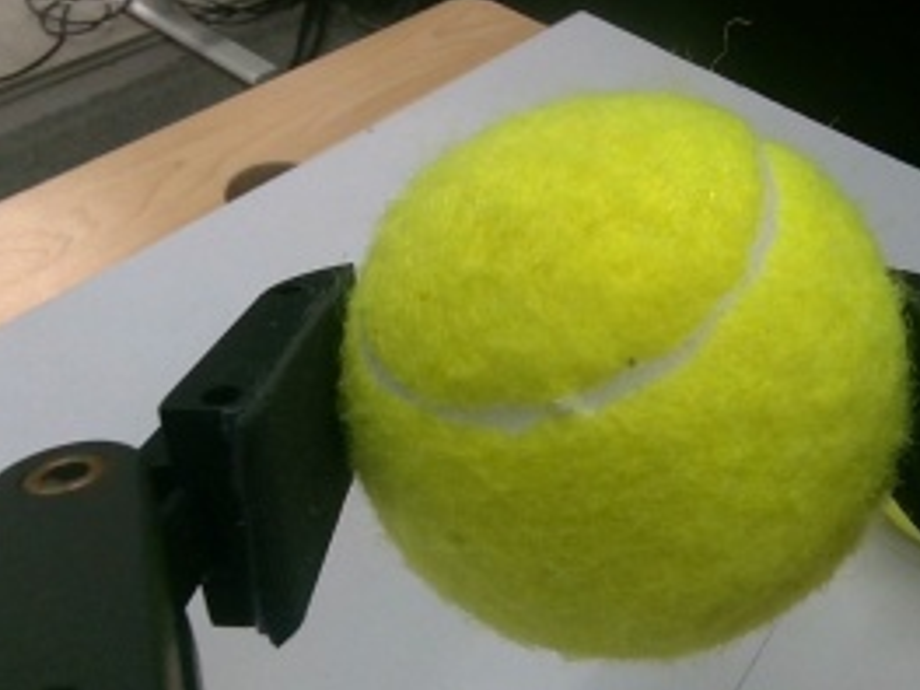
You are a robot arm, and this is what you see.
### How far from the camera would you say the tennis ball at [627, 359] is? Give it in cm.
7.3 cm.

### Do you know how wide the tennis ball at [627, 359] is? Give it in cm.
6.6 cm.

